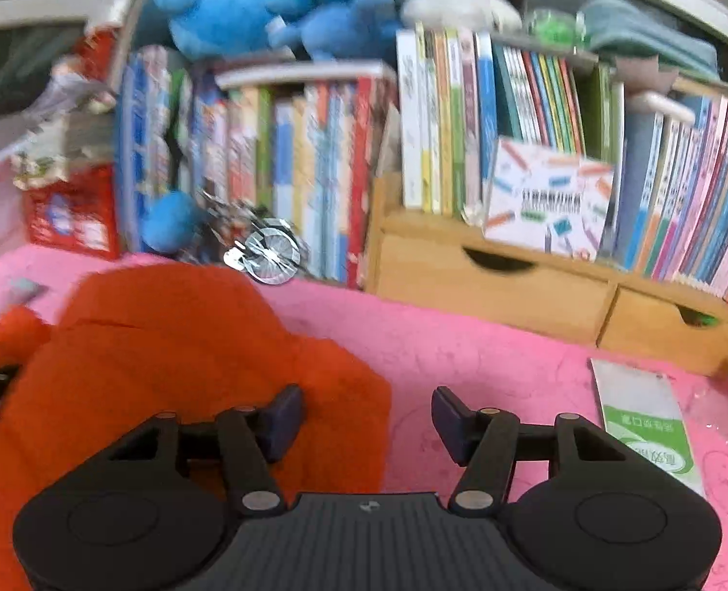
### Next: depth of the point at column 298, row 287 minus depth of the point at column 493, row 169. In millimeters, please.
About 98 millimeters.

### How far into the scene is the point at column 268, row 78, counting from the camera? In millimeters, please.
About 325 millimeters.

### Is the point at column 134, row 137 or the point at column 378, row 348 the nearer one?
The point at column 378, row 348.

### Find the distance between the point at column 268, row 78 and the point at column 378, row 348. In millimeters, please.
About 298 millimeters.

